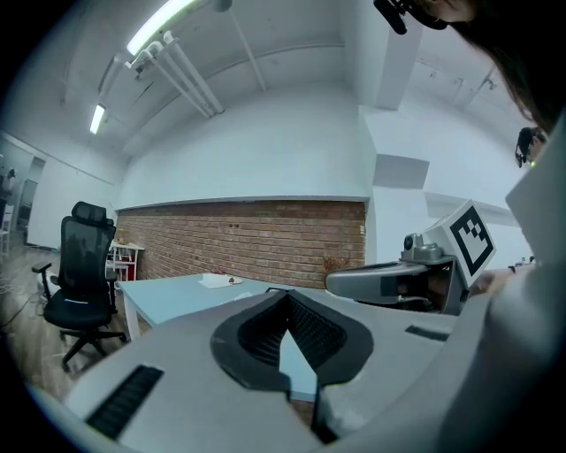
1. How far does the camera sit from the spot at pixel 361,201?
approx. 91.0 cm
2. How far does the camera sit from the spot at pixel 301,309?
approx. 8.4 cm
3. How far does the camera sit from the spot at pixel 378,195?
approx. 75.9 cm
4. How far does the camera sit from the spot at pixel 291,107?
approx. 116.5 cm
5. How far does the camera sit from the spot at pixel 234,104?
approx. 143.3 cm
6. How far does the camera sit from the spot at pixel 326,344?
approx. 5.7 cm
